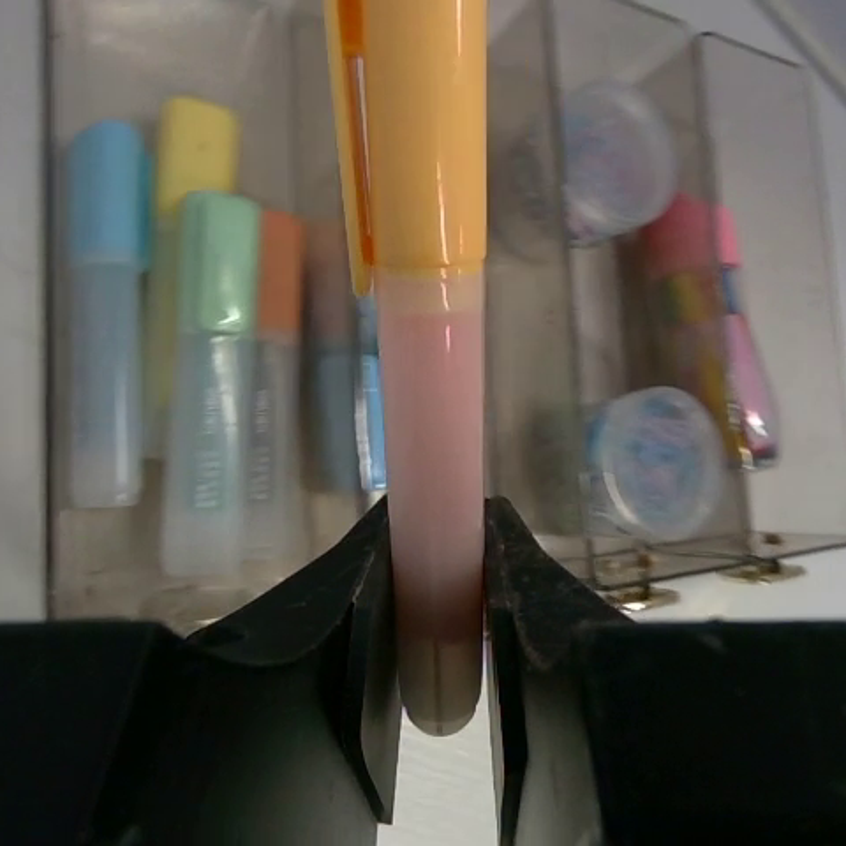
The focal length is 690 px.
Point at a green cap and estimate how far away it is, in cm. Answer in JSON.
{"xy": [219, 224], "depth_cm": 20.9}
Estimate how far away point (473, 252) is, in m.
0.09
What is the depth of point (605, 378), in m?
0.32
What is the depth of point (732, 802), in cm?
3.0
